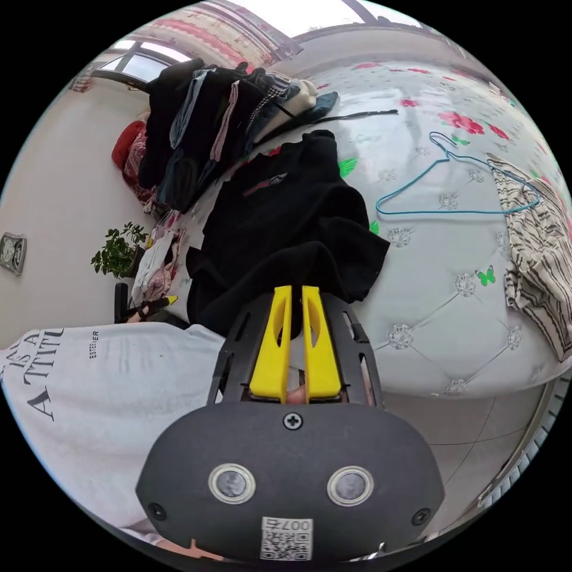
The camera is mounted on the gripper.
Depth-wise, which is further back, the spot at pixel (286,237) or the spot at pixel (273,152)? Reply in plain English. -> I'd go with the spot at pixel (273,152).
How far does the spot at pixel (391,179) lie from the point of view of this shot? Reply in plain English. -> The camera is 238 millimeters from the spot at pixel (391,179).
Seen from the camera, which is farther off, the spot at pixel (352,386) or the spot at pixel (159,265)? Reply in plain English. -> the spot at pixel (159,265)
